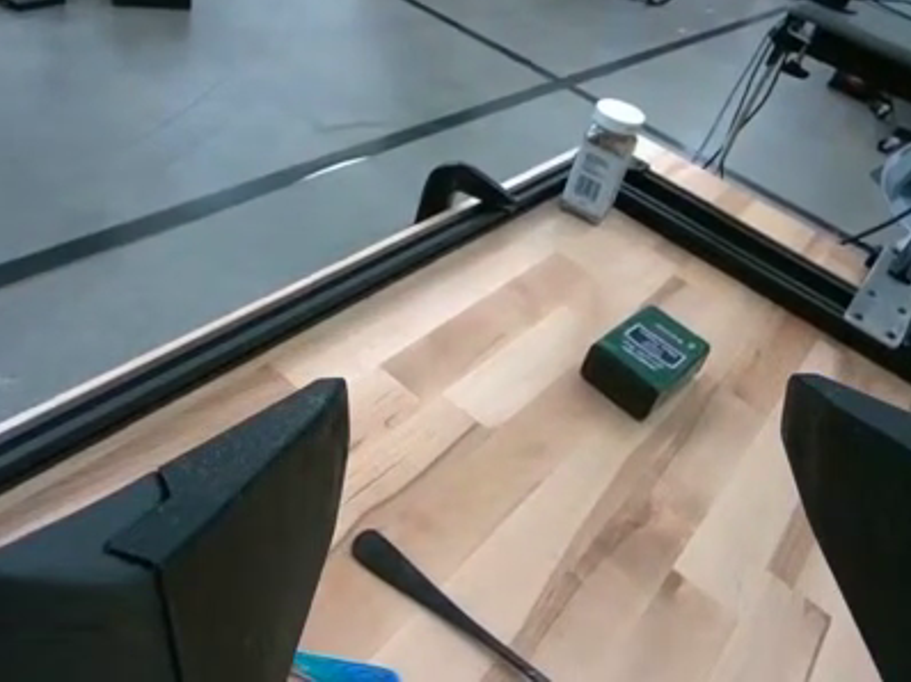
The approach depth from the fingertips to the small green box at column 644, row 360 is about 36.7 centimetres.
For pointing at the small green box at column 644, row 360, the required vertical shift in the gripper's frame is down.
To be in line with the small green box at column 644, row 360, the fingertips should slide 8.8 centimetres right.
